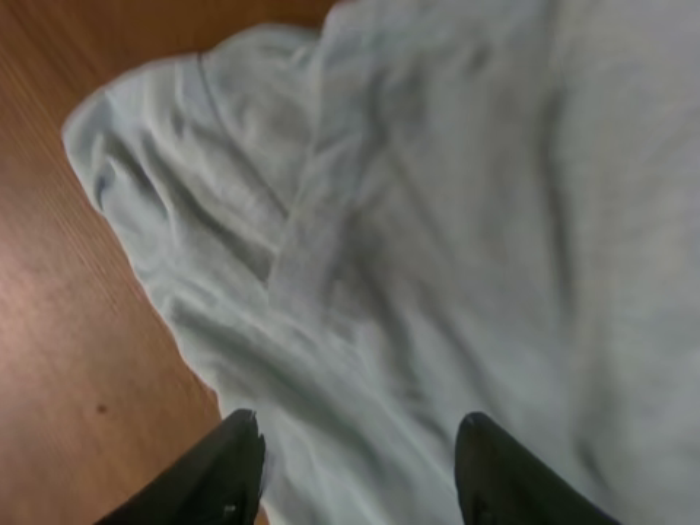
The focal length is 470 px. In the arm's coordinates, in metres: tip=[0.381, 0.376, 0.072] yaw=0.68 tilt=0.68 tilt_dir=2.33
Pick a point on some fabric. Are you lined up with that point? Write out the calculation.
Fabric: pixel (464, 206)
Going straight down, the gripper lands at: (372, 411)
Error right in the picture ≈ 0.036 m
Error up in the picture ≈ 0.076 m
Picture right, in the arm's axes = (cos(yaw), sin(yaw)) = (cos(0.68), sin(0.68)) = (0.778, 0.629)
Picture up, in the arm's axes = (-sin(yaw), cos(yaw)) = (-0.629, 0.778)
Move = error right × picture right + error up × picture up = 0.036 × (0.778, 0.629) + 0.076 × (-0.629, 0.778) = (-0.020, 0.082) m
New position = tip + move = (0.381, 0.376) + (-0.020, 0.082) = (0.361, 0.458) m
Length of the move = √((-0.020)² + 0.082²) = 0.084 m
Lined up (within 0.02 m)? 0.084 ≥ 0.02, so no
